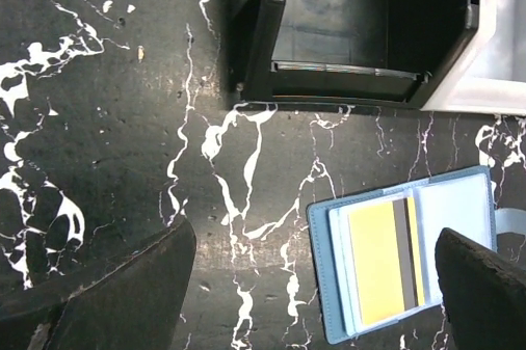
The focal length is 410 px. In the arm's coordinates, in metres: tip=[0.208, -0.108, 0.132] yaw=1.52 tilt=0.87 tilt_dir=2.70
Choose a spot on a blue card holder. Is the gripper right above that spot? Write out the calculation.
Blue card holder: pixel (326, 217)
Where the gripper would land: (239, 198)
Offset right in the image ~ 0.059 m
Offset up in the image ~ -0.016 m
Image right, in the arm's axes = (cos(yaw), sin(yaw)) = (cos(1.52), sin(1.52)) = (0.051, 0.999)
Image up, in the arm's axes = (-sin(yaw), cos(yaw)) = (-0.999, 0.051)
Move = offset right * image right + offset up * image up = 0.059 * (0.051, 0.999) + (-0.016) * (-0.999, 0.051) = (0.019, 0.058) m
Target = tip + move = (0.208, -0.108) + (0.019, 0.058) = (0.227, -0.050) m
Distance to move = sqrt(0.019**2 + 0.058**2) = 0.061 m
Lined up (within 0.02 m)? 0.061 >= 0.02, so no
